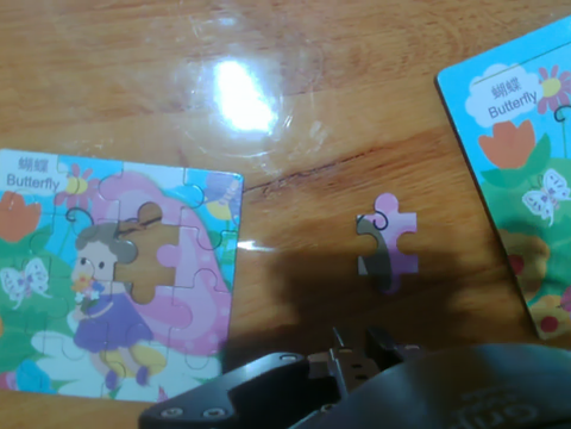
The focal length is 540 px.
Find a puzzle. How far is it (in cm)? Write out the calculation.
Position in the image: (87, 343)
Endpoints: (99, 397), (121, 162)
Size in the image = √((121 - 99)² + (397 - 162)²) = 236 px
Real size ≈ 12.0 cm
Depth = focal length × real size / size in the image = 540 × 12.0 / 236 = 27.5 cm
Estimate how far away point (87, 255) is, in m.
0.271
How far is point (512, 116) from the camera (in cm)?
27.3
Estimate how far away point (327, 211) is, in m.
0.275
